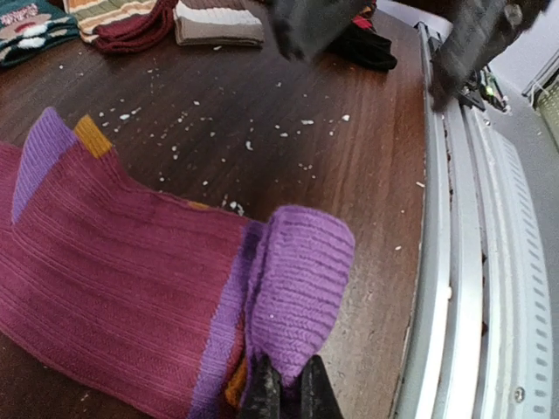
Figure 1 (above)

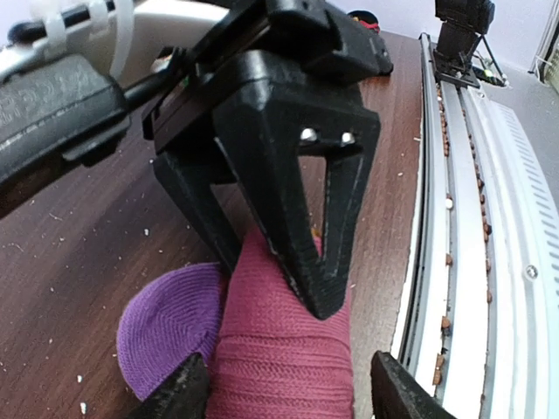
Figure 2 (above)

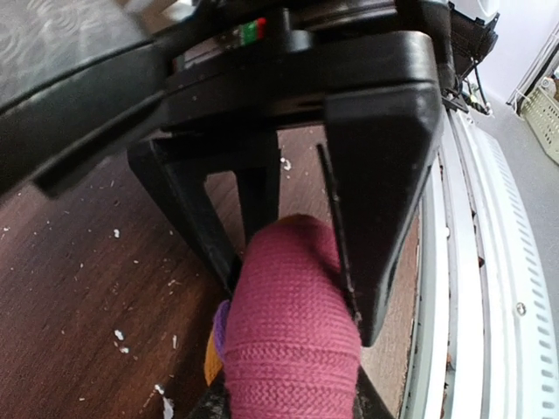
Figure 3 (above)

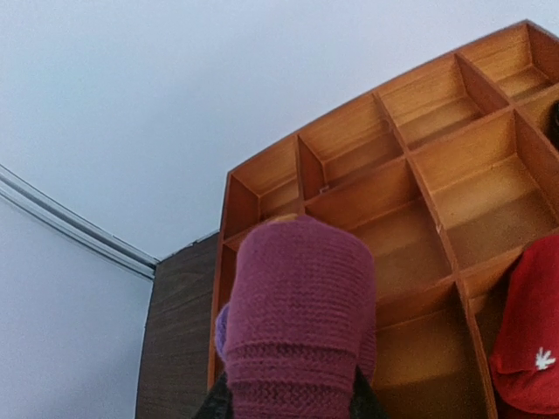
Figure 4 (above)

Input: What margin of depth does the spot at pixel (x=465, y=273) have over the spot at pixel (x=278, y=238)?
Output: Roughly 33 millimeters
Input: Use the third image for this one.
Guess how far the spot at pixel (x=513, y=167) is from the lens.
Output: Roughly 294 millimeters
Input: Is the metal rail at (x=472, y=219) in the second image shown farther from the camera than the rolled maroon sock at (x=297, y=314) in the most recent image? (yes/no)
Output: Yes
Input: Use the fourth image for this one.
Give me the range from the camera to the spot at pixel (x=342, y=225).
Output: Roughly 222 millimeters
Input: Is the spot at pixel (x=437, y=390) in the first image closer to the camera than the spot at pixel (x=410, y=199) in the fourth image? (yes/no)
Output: Yes
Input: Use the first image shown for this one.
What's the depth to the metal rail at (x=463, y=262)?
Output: Roughly 157 millimeters
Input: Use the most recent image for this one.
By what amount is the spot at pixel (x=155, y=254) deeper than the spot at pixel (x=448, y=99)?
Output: Roughly 217 millimeters
